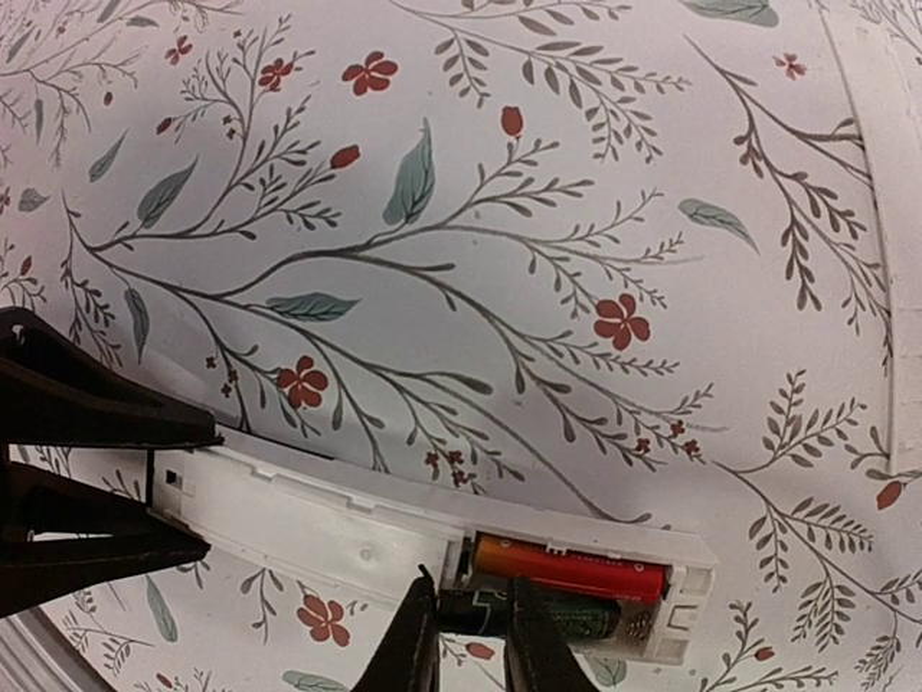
Input: Please estimate the fingertips' distance from the dark green-black battery.
Output: 0.6 inches
